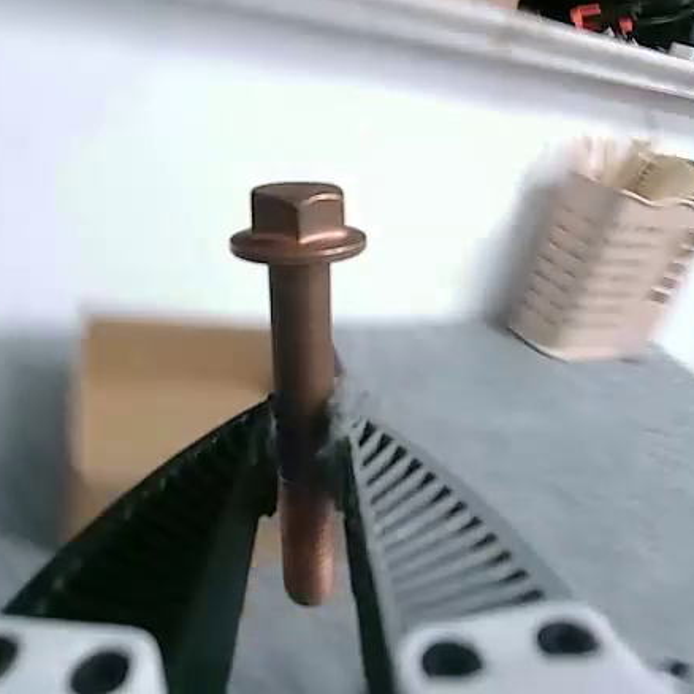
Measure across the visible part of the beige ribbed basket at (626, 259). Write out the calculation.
Physical size ≈ 22.9 cm
Edges: (554, 357), (661, 151)
Size in the image = √((661 - 554)² + (357 - 151)²) = 232 px
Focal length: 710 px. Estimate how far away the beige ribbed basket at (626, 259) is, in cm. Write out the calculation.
Depth = focal length × physical size / size in the image = 710 × 22.9 / 232 = 70.1 cm
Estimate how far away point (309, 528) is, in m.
0.135
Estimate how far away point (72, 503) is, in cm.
31.7
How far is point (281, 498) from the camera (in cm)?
13.3
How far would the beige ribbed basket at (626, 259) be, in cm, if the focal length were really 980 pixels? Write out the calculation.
Depth = focal length × physical size / size in the image = 980 × 22.9 / 232 = 96.7 cm
